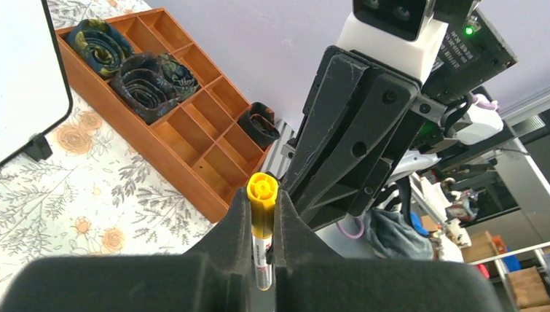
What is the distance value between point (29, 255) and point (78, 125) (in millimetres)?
177

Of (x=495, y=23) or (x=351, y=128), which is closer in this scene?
(x=351, y=128)

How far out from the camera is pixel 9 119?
0.992 ft

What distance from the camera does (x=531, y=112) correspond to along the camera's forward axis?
66.9 centimetres

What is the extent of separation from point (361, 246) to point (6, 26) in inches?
30.22

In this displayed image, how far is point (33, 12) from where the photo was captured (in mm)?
294

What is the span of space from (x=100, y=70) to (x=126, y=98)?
0.05 m

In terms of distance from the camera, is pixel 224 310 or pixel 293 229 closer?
pixel 224 310

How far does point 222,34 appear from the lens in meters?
0.73

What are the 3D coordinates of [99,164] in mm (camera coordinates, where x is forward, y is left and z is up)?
(410, 234, -11)

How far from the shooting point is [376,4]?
0.556 ft

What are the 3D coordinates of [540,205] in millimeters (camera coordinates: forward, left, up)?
(886, -751, -141)

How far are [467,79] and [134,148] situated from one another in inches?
16.60

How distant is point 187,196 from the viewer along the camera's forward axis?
1.581 ft

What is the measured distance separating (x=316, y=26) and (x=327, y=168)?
1.901ft

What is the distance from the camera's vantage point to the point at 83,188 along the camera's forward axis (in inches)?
14.95

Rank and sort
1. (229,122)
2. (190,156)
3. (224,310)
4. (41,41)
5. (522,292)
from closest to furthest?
(224,310) → (41,41) → (190,156) → (229,122) → (522,292)

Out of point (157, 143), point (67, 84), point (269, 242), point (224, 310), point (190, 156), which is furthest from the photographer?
point (190, 156)

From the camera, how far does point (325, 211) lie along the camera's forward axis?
8.37 inches

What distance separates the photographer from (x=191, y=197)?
479mm

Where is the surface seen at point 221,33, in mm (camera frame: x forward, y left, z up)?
(728, 125, 285)

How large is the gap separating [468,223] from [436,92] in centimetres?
481.4

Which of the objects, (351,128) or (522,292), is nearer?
(351,128)
